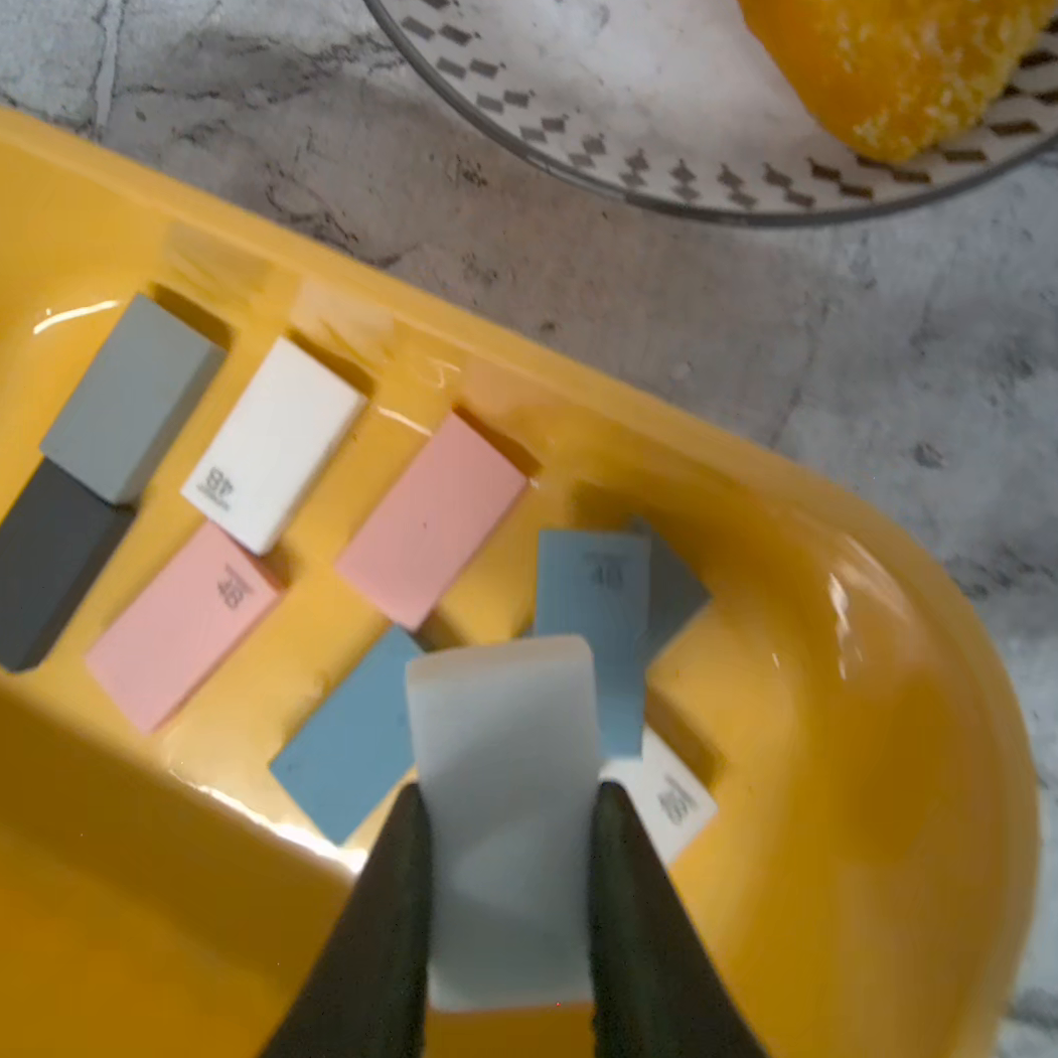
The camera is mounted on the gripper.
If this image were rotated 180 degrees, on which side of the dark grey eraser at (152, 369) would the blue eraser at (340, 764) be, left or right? left
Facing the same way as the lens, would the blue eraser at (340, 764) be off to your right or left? left
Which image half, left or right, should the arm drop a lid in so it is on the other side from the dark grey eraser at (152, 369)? right
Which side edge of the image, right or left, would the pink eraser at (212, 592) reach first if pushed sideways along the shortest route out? left
